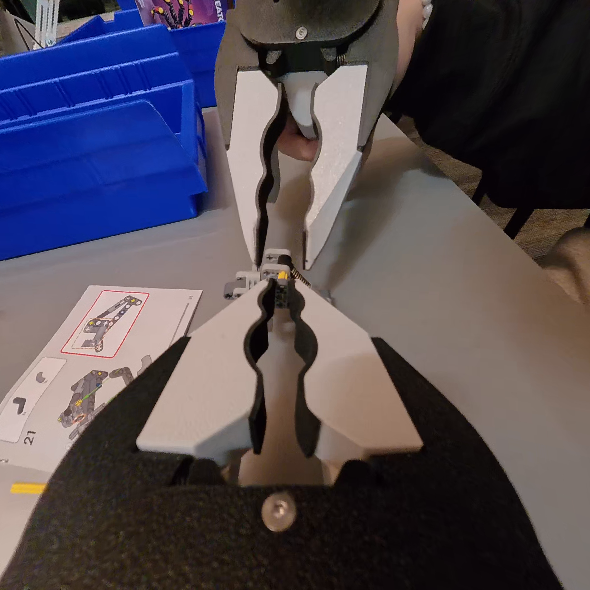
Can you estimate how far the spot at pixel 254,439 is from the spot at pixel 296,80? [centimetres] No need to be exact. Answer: roughly 19 cm
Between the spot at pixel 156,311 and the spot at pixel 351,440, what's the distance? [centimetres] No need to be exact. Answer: roughly 19 cm
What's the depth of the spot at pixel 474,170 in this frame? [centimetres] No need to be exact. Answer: roughly 156 cm
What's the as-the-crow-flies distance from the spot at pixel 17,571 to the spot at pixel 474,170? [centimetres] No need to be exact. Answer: roughly 191 cm
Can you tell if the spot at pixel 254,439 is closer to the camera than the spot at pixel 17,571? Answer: no
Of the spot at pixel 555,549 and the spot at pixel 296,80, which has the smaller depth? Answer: the spot at pixel 555,549
